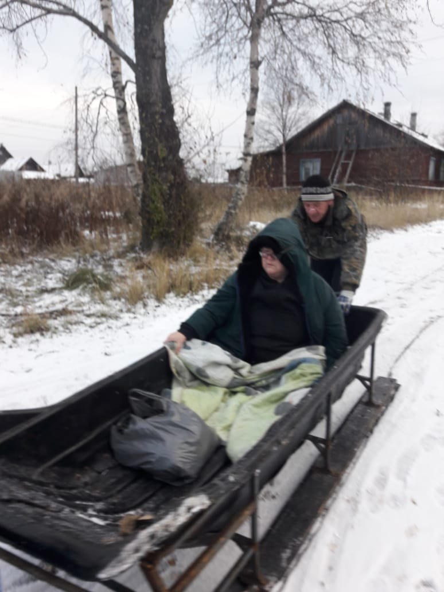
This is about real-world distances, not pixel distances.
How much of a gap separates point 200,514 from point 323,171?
29.9 metres

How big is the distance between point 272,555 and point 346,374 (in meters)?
0.98

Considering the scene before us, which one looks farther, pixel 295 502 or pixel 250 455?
pixel 295 502

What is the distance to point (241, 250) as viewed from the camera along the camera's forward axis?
8.35 meters

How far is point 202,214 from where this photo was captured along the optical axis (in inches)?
340

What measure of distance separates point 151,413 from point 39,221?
5957 mm

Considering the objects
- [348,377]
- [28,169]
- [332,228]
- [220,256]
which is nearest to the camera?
[348,377]

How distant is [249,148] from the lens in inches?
351

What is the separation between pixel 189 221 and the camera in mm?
7648

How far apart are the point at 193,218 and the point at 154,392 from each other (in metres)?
5.30

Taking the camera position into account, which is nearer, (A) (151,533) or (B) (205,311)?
(A) (151,533)

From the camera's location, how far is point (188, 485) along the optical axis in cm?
218

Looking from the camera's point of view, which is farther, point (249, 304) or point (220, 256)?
point (220, 256)

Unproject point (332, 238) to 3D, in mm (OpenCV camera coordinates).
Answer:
(874, -456, 3660)

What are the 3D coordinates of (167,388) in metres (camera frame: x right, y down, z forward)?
(-0.33, 0.57, 2.85)

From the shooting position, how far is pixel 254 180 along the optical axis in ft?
38.3

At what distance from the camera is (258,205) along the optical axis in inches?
475

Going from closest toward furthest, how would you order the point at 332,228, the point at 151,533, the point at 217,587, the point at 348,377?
the point at 151,533
the point at 217,587
the point at 348,377
the point at 332,228

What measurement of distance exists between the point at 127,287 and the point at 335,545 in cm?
445

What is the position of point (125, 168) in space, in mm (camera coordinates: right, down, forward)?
(-2023, -2671, 9680)

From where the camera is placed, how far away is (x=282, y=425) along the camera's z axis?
189 centimetres

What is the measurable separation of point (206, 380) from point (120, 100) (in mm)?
6541

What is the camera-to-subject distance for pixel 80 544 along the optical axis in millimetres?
1299
